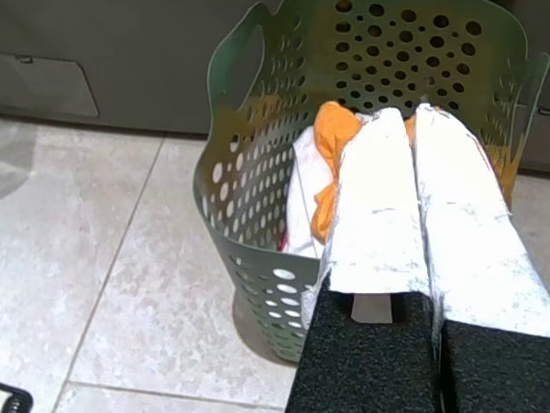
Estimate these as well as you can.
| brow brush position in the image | Not in view. |
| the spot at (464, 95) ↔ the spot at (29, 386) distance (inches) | 24.5 |
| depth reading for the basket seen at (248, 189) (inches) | 26.6 |
